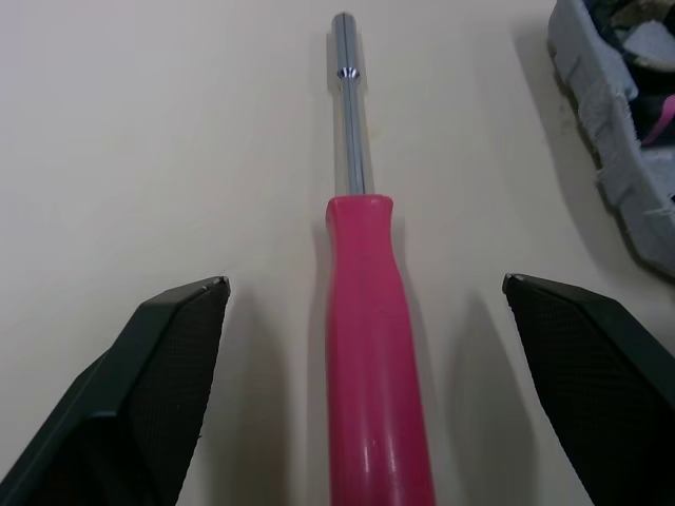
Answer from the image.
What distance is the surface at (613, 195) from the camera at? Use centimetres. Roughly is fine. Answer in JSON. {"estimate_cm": 12}
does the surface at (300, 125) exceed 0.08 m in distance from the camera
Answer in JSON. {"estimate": true}
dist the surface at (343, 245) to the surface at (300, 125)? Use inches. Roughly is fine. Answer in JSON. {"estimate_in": 2}
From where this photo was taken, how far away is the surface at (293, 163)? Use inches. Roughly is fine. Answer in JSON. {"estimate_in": 5}
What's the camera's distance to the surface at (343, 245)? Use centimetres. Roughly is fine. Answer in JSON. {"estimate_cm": 10}
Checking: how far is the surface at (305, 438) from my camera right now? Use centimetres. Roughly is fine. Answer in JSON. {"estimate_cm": 10}
